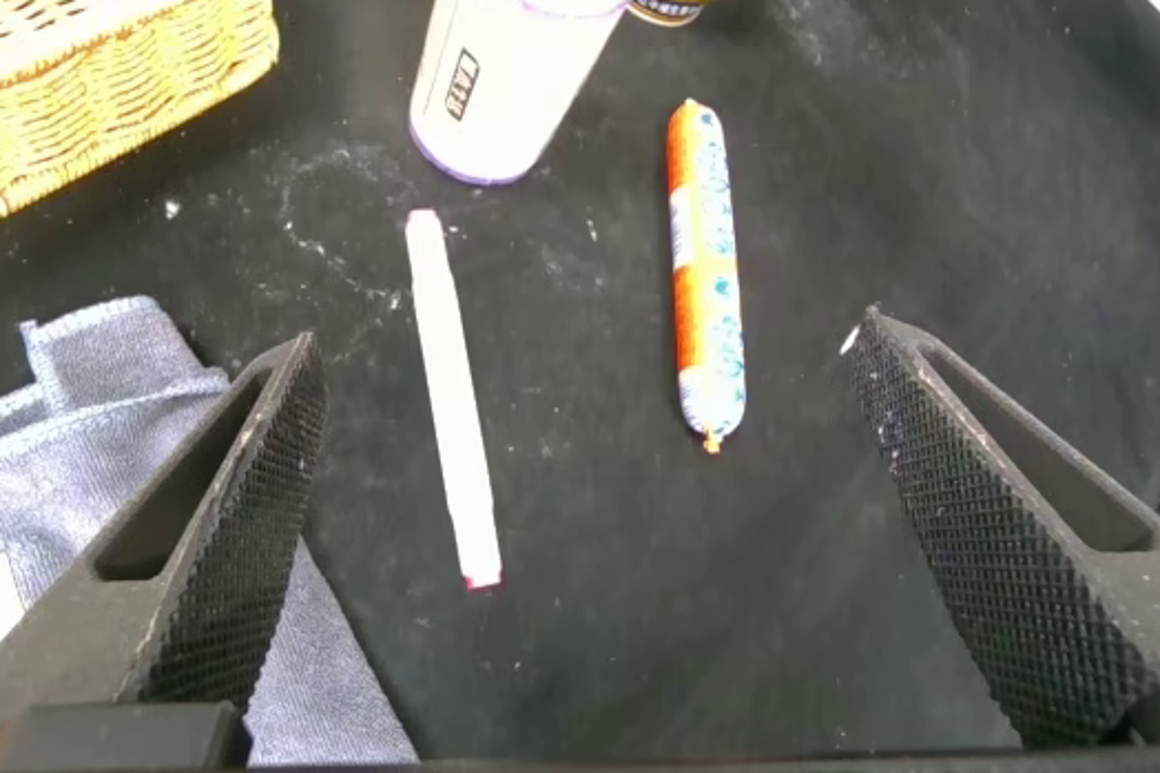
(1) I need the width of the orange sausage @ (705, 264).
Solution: about 29mm
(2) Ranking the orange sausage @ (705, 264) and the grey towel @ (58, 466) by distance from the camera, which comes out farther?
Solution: the orange sausage
